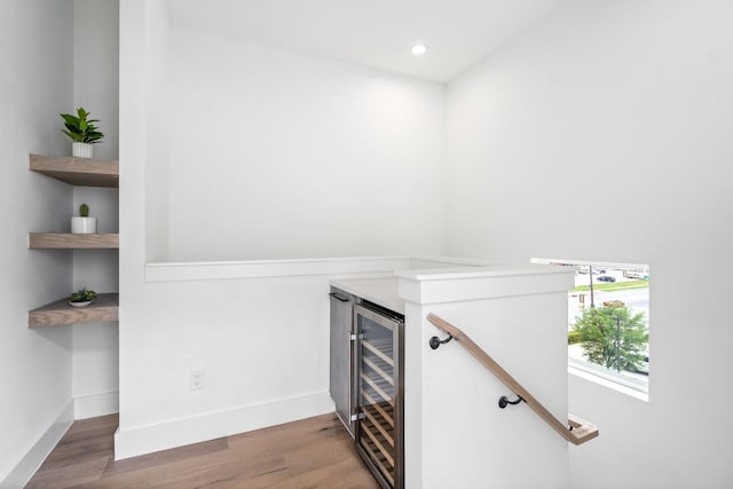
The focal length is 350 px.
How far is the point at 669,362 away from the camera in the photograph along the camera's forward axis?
1.90 metres

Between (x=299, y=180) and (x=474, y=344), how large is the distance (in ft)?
7.10

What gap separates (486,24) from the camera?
8.78ft

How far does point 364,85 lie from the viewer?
329 centimetres

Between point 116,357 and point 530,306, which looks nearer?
point 530,306

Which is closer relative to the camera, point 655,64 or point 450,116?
point 655,64

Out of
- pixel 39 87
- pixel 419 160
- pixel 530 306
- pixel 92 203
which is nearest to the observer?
pixel 530 306

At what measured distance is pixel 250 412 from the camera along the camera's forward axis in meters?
2.19

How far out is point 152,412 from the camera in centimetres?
198

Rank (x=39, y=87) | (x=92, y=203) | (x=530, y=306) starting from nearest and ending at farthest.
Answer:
(x=530, y=306)
(x=39, y=87)
(x=92, y=203)

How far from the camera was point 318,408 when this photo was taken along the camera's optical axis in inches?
93.2

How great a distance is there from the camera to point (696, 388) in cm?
178

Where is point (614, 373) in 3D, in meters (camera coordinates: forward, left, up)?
(2.28, -1.63, -0.85)

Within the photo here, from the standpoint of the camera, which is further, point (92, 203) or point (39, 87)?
point (92, 203)

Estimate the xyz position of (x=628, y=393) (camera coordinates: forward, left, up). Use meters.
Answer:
(2.11, -1.59, -0.91)

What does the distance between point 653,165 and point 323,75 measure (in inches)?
100

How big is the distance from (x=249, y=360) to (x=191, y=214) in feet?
4.00

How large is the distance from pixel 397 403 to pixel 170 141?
7.98ft

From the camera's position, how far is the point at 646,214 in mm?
1995

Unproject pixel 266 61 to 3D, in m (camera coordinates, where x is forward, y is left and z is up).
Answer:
(2.91, 0.84, 1.54)

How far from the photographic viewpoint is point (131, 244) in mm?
1938

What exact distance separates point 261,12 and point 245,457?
9.49 feet

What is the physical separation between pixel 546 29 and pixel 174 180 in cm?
300
